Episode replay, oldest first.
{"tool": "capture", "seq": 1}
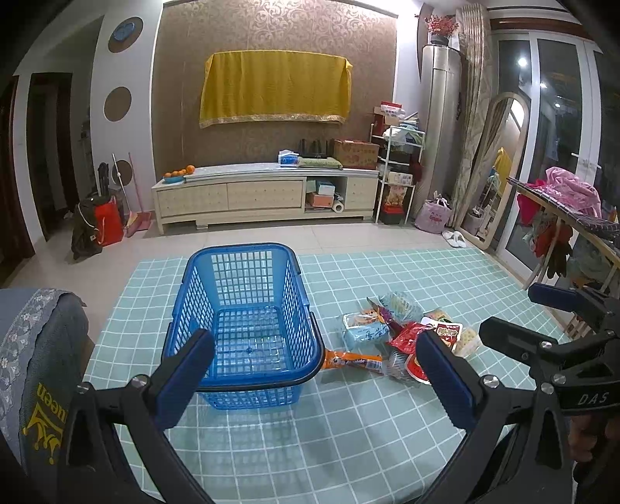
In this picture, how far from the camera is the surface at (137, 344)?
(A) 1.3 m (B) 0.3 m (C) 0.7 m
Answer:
B
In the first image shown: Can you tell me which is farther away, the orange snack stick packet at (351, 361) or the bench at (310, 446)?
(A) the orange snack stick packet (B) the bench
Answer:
A
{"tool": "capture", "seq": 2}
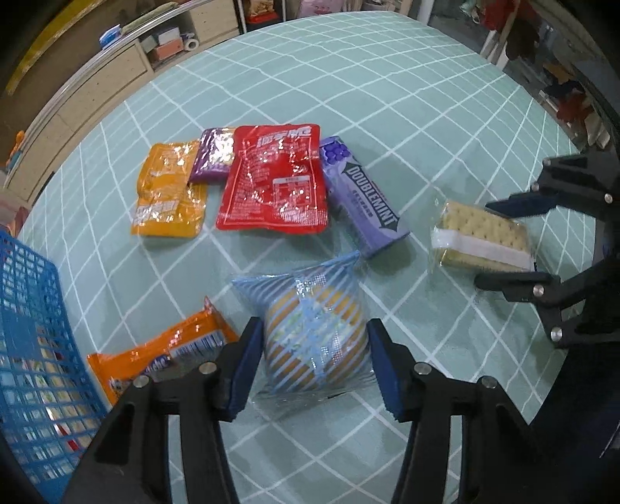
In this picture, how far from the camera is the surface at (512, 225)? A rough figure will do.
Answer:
0.1 m
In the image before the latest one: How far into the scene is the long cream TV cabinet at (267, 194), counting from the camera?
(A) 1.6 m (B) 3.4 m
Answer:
A
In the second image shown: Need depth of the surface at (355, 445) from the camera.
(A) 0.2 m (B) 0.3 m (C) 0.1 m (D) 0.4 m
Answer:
C
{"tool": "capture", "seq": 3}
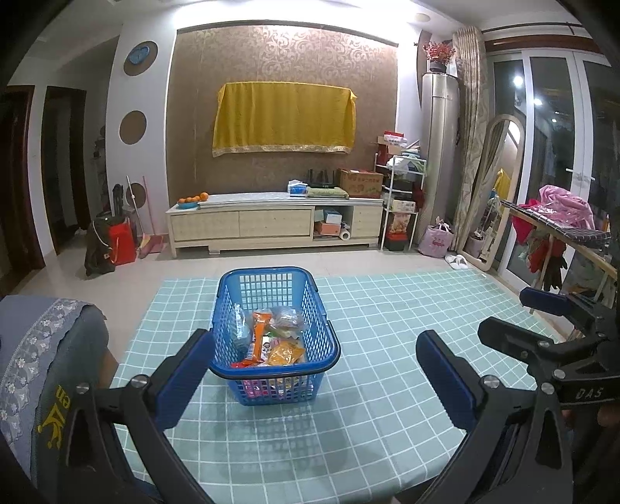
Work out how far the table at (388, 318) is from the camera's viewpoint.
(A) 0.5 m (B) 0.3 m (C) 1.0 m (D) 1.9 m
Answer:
A
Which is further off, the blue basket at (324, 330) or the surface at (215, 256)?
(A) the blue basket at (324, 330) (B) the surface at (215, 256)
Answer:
B
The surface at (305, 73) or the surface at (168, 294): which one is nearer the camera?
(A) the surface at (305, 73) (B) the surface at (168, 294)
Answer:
B
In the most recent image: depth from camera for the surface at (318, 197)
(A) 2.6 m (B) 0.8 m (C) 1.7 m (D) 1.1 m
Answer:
C
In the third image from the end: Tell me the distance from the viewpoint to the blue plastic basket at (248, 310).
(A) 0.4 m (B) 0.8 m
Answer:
A
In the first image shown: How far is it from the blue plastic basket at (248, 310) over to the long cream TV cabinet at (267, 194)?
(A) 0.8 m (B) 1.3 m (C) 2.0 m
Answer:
B
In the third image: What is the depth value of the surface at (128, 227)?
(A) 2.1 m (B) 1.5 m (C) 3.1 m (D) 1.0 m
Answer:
B
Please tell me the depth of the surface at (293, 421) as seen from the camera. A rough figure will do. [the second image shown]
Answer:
0.1 m
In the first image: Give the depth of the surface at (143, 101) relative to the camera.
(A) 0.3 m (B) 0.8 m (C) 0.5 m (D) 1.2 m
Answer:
D
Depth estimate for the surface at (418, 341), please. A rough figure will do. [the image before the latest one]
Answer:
0.1 m
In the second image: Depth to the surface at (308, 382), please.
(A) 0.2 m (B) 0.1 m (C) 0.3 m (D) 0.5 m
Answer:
B
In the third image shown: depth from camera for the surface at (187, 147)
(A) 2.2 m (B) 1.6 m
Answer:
B
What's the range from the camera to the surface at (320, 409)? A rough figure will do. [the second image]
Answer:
0.1 m
